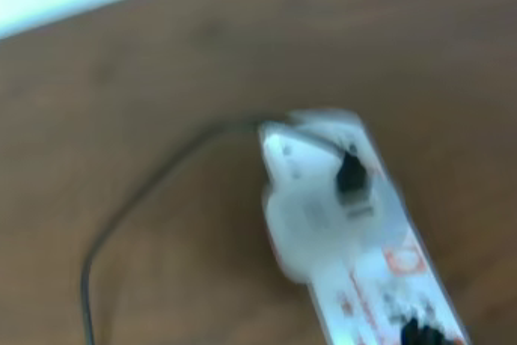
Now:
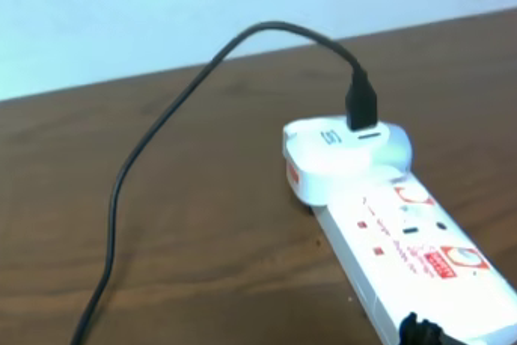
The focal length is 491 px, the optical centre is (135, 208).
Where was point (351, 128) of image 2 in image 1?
[339, 198]
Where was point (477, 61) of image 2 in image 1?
out of view
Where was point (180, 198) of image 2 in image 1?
[154, 231]
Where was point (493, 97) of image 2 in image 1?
[508, 54]
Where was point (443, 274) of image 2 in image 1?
out of view
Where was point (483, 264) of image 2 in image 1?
out of view
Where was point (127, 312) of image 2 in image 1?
out of view
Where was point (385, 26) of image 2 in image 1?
out of view
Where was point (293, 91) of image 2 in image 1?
[274, 42]
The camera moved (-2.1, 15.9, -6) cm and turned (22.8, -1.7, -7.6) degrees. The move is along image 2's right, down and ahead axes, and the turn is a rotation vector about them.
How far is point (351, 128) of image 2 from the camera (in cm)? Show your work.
Same point in image 1: (339, 198)
Lens distortion: small
With the camera's turn undone = (339, 198) rotated by (-22.8, 1.7, 7.6) degrees = (361, 436)
Parallax in y = 436 - 128 = 308 px
Pixels from centre = 436 - 208 = 228 px
Depth = (focal length · move down - pixels from centre · move ahead) / parallax = (491 · 15.9 - 228 · (-6)) / 308 = (7806.9 - (-1368)) / 308 = 9174.9 / 308 = 29.8 cm
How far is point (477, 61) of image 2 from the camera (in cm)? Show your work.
Same point in image 1: out of view, so can't triangulate
Depth by eye ≈ 45.8 cm
